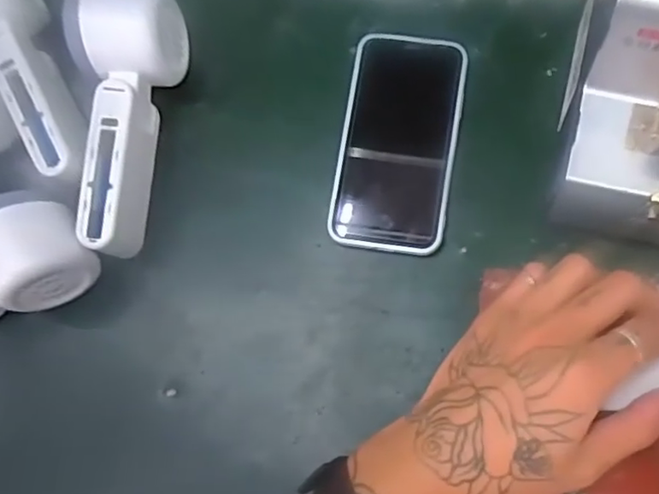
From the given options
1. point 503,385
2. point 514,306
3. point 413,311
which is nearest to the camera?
point 503,385

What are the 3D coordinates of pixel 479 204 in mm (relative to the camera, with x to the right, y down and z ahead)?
(100, -28, 377)

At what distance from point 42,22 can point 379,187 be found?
246 millimetres

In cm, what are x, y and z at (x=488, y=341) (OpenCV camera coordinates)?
(7.9, 4.7, 27.8)

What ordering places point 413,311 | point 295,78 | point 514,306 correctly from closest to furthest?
1. point 514,306
2. point 413,311
3. point 295,78

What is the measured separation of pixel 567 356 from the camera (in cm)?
24.3

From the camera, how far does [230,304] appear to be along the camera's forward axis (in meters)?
0.39

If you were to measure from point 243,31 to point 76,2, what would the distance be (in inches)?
3.75

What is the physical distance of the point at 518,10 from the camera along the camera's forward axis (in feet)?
1.30

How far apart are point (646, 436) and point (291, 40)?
0.34m

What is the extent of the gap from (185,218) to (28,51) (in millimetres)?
134

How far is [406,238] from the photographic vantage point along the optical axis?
1.220ft

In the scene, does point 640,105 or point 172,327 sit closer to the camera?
point 640,105

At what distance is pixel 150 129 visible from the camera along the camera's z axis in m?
0.41

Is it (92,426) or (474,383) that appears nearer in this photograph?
(474,383)

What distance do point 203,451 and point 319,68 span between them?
0.853 feet

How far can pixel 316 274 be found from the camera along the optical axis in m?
0.39

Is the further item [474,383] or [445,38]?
[445,38]

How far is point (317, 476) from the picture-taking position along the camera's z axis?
292mm

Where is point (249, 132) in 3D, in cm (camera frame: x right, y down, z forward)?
(-4.9, -7.4, 42.0)

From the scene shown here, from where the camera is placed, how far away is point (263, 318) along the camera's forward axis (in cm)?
38.6

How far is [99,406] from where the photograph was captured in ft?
1.27

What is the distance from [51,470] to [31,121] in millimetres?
206
